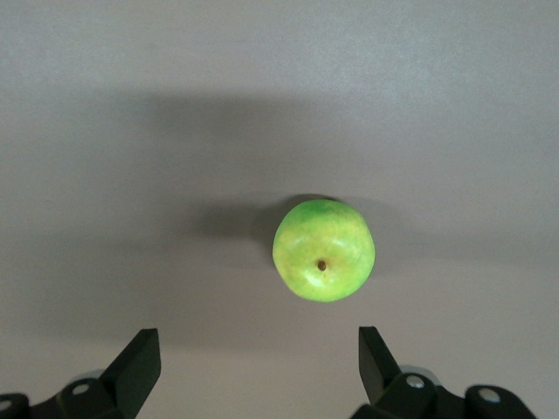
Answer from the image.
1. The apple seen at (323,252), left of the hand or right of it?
Should be right.
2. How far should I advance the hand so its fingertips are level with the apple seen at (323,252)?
88 mm.
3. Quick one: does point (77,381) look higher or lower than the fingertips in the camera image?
Point (77,381) is lower in the camera image.
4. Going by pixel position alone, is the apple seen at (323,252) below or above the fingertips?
The apple seen at (323,252) appears above the fingertips in the 2D image.
